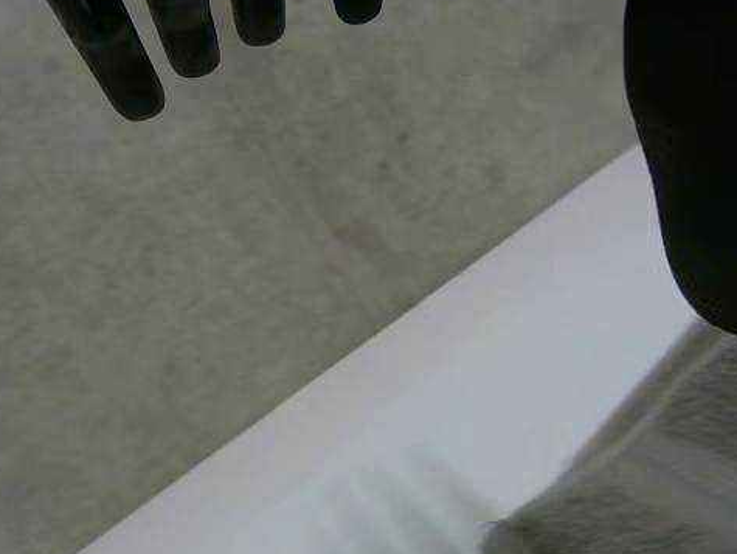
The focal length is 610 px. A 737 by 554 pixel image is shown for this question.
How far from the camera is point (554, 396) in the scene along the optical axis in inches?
15.16

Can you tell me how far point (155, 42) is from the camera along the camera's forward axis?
0.59 metres

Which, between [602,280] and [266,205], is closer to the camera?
[602,280]

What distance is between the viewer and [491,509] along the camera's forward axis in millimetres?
327

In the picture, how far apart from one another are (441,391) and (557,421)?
0.411ft

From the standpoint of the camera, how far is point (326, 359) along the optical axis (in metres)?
0.67

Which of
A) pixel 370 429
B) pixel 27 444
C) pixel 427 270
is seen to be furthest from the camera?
pixel 427 270

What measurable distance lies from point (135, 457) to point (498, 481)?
0.41 meters

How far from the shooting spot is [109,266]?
0.59 m

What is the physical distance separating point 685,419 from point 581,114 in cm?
53.6

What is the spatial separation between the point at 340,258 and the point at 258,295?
0.319 feet

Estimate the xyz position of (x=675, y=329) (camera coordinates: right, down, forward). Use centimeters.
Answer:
(18.9, 3.3, 37.3)

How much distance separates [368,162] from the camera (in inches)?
26.38

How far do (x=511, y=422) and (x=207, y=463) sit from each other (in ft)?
1.18

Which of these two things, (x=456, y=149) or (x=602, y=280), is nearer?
(x=602, y=280)

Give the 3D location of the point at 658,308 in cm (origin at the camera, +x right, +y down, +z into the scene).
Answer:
(19.4, 2.1, 40.5)

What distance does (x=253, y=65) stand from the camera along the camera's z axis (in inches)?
24.51

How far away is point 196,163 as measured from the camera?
0.61 metres

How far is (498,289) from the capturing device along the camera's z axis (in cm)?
59.9

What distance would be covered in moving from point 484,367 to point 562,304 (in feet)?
0.27

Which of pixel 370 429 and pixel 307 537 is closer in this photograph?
pixel 307 537

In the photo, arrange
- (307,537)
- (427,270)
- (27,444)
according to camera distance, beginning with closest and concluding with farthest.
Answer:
1. (307,537)
2. (27,444)
3. (427,270)

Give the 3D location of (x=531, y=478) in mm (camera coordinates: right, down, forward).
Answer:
(88, 109, 330)
